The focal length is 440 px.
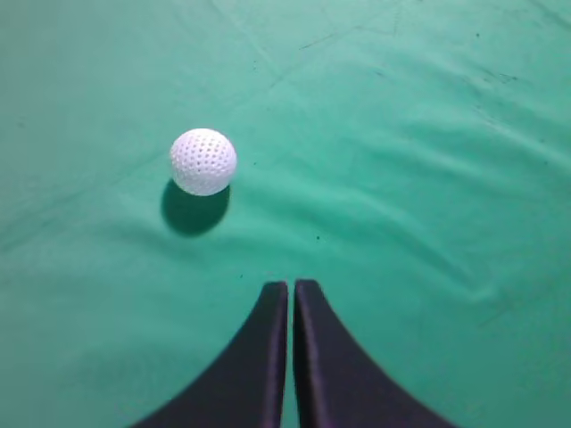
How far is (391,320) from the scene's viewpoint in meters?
0.264

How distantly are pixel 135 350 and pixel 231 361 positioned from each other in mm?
192

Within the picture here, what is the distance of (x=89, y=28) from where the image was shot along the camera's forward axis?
0.314m

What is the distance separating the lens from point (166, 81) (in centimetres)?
30.4

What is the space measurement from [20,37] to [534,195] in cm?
37.1

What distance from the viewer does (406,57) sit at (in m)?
0.331

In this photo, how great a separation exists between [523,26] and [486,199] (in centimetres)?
15.7

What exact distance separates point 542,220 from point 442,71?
12.8 cm

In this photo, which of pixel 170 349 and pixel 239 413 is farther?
pixel 170 349

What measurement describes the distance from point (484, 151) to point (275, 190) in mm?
151

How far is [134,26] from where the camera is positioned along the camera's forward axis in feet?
1.044

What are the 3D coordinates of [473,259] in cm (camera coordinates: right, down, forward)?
(11.9, 3.7, 28.3)

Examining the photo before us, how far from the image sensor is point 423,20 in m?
0.345

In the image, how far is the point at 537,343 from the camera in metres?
0.269

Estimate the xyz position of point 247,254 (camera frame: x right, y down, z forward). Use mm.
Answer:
(-25, 32, 269)

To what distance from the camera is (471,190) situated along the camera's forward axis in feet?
0.981

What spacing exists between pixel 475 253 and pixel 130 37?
10.99 inches

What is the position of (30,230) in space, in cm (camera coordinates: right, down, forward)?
(-15.3, 1.7, 26.3)

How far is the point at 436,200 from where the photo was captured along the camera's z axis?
0.294 m

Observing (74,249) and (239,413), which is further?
(74,249)
